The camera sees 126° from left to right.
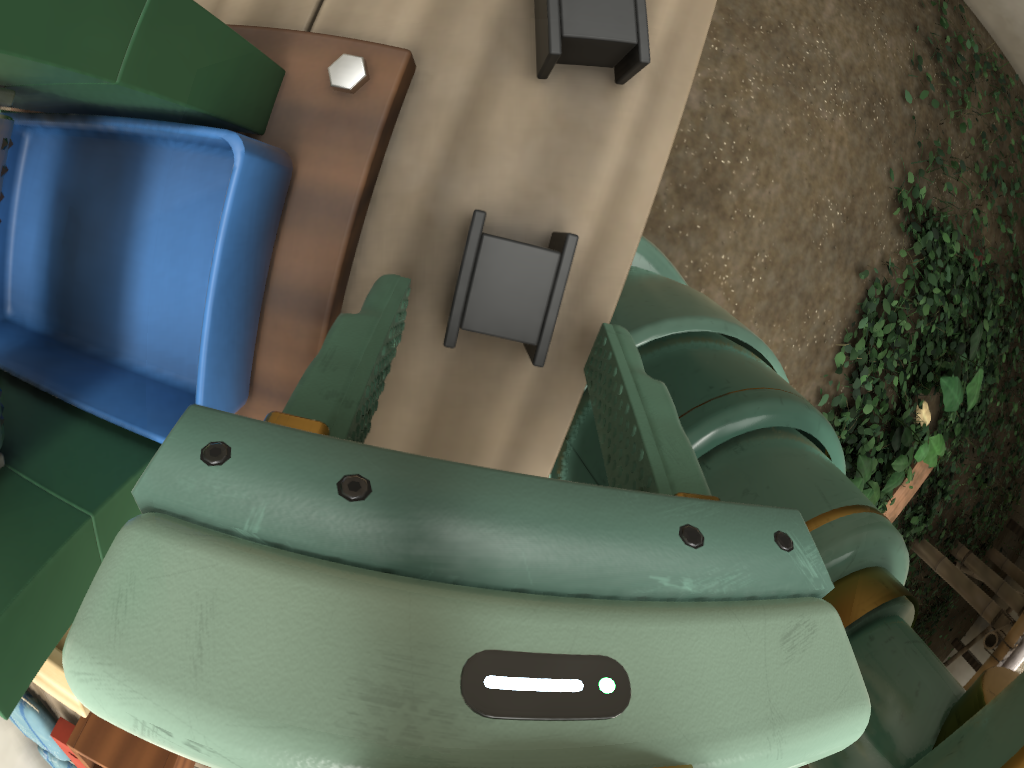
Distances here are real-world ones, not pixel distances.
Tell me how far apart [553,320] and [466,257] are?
0.03 m

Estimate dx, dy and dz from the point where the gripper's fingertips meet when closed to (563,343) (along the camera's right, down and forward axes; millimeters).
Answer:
(23, 4, 25)

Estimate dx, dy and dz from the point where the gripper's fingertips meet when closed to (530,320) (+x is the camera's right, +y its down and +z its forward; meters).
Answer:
(0.009, -0.001, -0.007)

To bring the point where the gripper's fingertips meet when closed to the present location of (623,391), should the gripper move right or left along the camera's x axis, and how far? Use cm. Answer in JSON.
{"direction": "right", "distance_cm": 3.3}

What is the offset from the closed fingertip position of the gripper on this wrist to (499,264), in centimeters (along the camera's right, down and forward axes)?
(-0.1, -1.7, -1.4)

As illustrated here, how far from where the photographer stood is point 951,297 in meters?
0.98

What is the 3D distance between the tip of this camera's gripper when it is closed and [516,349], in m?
0.03

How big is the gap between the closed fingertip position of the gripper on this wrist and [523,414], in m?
0.05

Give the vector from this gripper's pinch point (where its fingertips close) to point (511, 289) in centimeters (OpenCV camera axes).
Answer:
(0.3, -1.0, -1.1)

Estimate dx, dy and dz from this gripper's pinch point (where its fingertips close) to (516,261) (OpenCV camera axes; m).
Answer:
(0.005, -0.018, -0.014)

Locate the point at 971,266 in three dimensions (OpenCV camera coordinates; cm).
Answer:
(148.8, -38.1, 94.7)

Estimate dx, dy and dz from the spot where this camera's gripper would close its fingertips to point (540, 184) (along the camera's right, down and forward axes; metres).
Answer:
(0.013, -0.052, 0.005)

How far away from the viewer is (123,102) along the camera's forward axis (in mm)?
75

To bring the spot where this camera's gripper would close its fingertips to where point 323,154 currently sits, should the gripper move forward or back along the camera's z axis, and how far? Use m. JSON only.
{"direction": "back", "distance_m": 0.022}

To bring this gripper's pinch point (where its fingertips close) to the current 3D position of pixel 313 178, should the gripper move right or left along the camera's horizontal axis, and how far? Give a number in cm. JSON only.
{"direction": "left", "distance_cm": 6.1}

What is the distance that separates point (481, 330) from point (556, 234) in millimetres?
43

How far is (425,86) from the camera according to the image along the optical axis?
14.0 cm

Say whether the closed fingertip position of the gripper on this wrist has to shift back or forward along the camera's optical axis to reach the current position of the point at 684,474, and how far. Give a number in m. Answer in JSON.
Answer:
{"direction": "back", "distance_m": 0.054}

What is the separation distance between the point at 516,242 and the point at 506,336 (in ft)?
0.10

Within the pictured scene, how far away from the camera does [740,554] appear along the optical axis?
0.213ft
